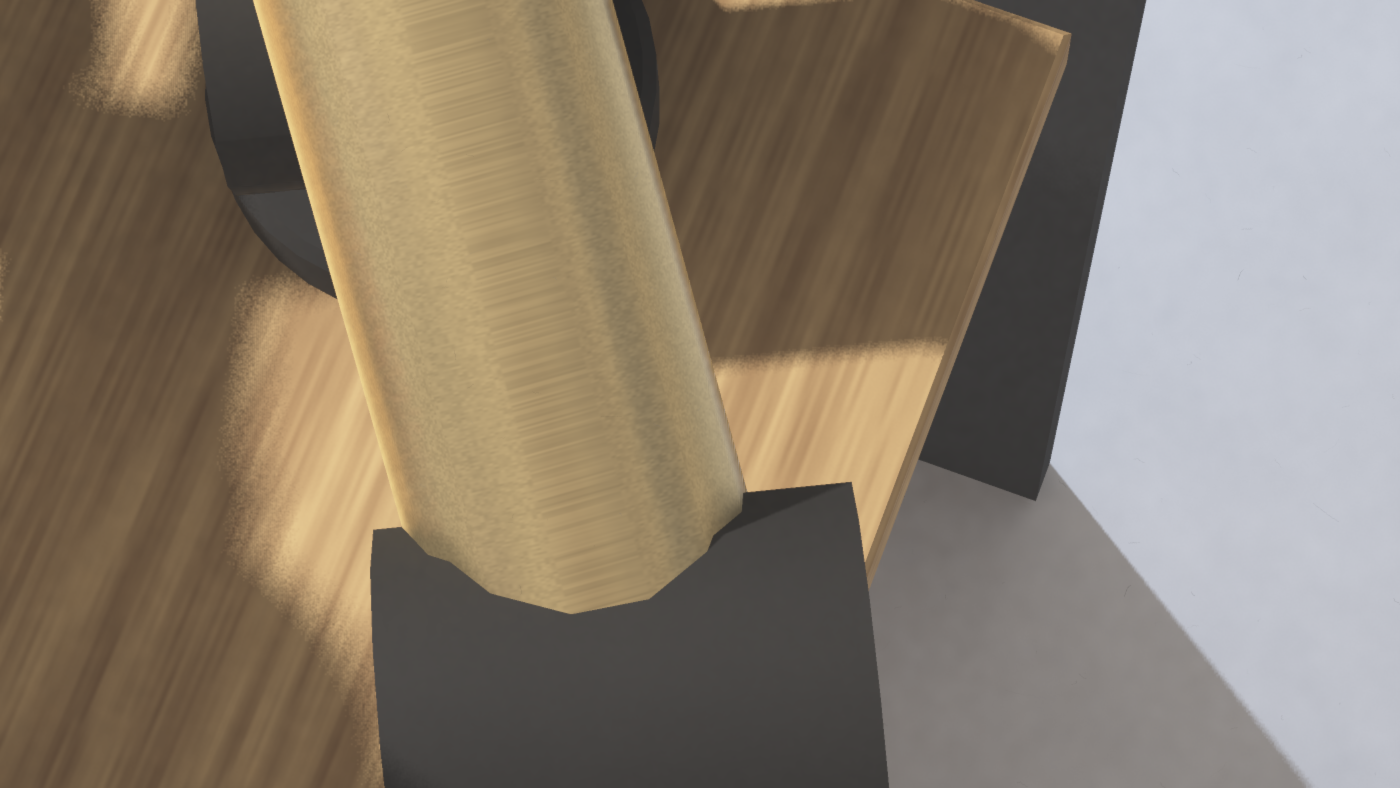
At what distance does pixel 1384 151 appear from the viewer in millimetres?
2049

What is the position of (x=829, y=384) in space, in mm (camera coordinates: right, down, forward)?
(38, -3, 1261)

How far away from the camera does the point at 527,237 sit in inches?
36.86

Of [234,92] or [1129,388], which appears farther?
[1129,388]

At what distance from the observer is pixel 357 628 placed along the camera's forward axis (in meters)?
1.243

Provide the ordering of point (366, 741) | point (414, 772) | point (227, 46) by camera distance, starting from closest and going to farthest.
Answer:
1. point (414, 772)
2. point (227, 46)
3. point (366, 741)

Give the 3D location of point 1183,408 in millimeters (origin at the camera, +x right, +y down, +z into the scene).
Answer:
(229, 7, 2016)

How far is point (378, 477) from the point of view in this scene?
1.256m

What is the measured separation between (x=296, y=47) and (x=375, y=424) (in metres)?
0.089

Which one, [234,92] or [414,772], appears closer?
[414,772]

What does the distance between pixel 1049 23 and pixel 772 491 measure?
1.625ft

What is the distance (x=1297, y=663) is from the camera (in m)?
1.980

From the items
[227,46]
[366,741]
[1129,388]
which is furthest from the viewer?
[1129,388]

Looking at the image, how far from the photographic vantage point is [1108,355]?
2024mm

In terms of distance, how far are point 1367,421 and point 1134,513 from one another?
12.0 centimetres

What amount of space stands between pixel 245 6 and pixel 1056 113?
17.56 inches

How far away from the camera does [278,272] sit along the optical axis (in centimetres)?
127.4

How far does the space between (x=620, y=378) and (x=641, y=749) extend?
82 mm

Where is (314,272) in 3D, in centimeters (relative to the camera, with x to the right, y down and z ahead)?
(-11.3, -3.6, 125.1)

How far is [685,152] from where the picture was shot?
1.282 metres

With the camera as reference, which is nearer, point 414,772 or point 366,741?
point 414,772

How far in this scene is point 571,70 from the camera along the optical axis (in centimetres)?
94.2
